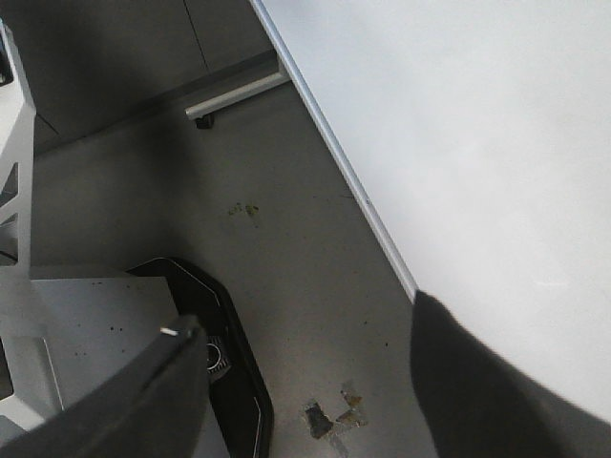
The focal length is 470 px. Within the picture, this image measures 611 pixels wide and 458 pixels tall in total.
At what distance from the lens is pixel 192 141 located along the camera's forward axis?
124.3 cm

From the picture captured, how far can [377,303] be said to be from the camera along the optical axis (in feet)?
3.597

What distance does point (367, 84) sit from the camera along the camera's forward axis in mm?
472

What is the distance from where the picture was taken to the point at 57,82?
101.7 cm

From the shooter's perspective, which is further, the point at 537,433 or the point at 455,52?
the point at 455,52

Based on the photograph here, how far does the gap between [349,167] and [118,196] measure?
0.862 metres

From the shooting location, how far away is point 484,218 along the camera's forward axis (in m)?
0.394

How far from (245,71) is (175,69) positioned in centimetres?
18.8

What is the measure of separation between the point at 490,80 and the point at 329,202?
822mm

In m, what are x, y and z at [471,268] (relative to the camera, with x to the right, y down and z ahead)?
(0.147, 0.044, 0.413)

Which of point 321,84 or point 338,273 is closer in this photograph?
point 321,84

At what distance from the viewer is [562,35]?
0.322 metres

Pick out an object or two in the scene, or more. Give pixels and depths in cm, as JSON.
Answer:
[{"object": "floor", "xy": [287, 248], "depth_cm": 114.8}]

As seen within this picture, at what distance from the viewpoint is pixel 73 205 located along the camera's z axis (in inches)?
47.08

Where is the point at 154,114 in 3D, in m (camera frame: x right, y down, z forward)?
(-0.395, -0.274, 1.256)

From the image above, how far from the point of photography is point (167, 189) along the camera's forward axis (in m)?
1.204

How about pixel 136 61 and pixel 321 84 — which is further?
pixel 136 61

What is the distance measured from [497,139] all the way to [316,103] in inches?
8.87
